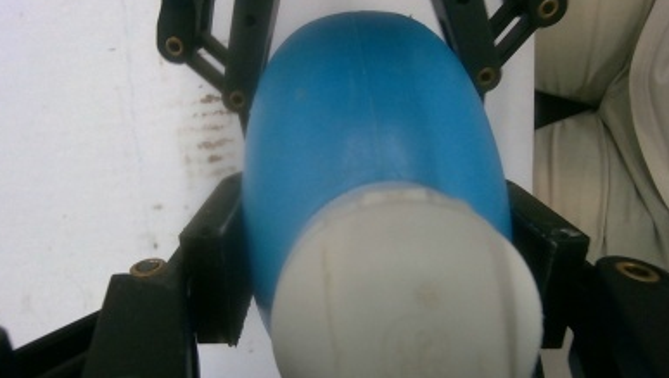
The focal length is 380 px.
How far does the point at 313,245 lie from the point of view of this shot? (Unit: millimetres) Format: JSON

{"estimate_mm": 60}

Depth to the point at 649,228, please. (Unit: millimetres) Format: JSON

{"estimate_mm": 382}

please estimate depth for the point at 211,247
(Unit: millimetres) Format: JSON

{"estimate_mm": 74}

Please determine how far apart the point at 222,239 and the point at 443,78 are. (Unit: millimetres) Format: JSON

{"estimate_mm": 58}

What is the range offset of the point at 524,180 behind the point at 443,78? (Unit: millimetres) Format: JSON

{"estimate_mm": 197}

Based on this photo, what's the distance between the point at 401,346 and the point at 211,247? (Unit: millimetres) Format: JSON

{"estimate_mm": 41}

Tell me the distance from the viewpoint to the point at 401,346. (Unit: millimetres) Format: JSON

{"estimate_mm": 54}

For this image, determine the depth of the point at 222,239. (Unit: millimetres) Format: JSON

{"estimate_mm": 74}

